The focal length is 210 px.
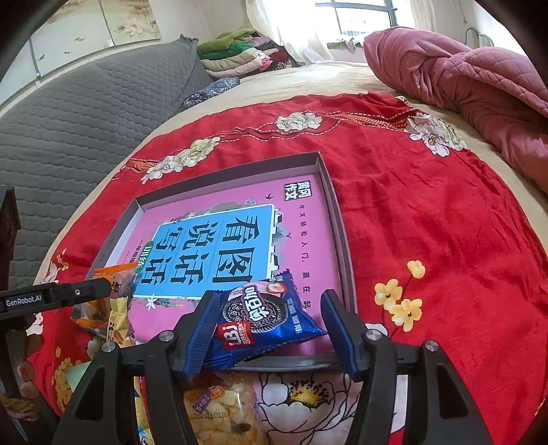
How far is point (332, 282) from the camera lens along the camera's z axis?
5.91 inches

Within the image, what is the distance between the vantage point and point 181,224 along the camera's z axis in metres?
0.252

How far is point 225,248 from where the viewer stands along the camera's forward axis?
204 millimetres

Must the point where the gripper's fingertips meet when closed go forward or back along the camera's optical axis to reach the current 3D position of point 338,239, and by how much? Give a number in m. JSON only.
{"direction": "forward", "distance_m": 0.035}

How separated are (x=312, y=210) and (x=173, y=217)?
0.188 m

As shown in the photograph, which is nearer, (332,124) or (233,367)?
(233,367)

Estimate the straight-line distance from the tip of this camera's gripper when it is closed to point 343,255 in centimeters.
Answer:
5.6

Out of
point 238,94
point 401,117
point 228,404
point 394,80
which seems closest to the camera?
point 228,404

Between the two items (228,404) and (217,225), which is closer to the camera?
(228,404)

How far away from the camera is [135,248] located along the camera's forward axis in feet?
0.815

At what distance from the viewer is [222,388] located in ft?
0.332

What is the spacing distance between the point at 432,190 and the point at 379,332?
202mm

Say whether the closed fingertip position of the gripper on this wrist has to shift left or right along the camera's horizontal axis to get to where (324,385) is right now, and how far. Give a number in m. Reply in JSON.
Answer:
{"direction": "right", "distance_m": 0.032}

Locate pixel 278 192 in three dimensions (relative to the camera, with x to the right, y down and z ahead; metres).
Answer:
(0.009, -0.056, 0.243)

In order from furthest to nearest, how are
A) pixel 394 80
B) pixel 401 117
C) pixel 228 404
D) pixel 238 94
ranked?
pixel 238 94
pixel 394 80
pixel 401 117
pixel 228 404

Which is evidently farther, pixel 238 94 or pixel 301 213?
pixel 238 94

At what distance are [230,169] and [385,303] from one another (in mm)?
230

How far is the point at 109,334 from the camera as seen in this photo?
0.098m

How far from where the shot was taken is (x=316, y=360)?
3.86 inches

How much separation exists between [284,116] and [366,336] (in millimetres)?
446

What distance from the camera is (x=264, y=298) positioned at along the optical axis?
124 mm

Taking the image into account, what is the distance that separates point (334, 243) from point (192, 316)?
128 mm

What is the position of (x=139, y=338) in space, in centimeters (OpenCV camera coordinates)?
(-12.6, 9.4, 15.5)

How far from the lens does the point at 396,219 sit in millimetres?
168

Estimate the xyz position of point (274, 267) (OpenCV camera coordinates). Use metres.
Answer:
(0.002, 0.024, 0.176)

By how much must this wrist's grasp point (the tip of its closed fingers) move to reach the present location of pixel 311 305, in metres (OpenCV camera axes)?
(0.027, 0.011, 0.015)

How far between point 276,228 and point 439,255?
0.157 meters
